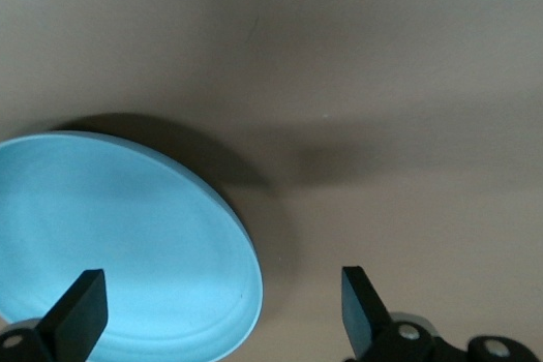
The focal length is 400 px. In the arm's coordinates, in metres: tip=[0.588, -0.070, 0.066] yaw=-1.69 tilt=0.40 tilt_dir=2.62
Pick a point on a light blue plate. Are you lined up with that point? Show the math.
Light blue plate: at (55, 205)
Spot straight below the gripper: (252, 169)
Gap right in the picture ≈ -0.131 m
Gap up in the picture ≈ -0.037 m
Picture right, in the arm's axes = (cos(yaw), sin(yaw)) = (cos(-1.69), sin(-1.69)) = (-0.119, -0.993)
Picture up, in the arm's axes = (-sin(yaw), cos(yaw)) = (0.993, -0.119)
Move = gap right · picture right + gap up · picture up = -0.131 · (-0.119, -0.993) + (-0.037) · (0.993, -0.119) = (-0.021, 0.134) m
New position = tip + move = (0.588, -0.070) + (-0.021, 0.134) = (0.567, 0.064) m
Length of the move = √((-0.021)² + 0.134²) = 0.136 m
Lined up (within 0.02 m)? 0.136 ≥ 0.02, so no
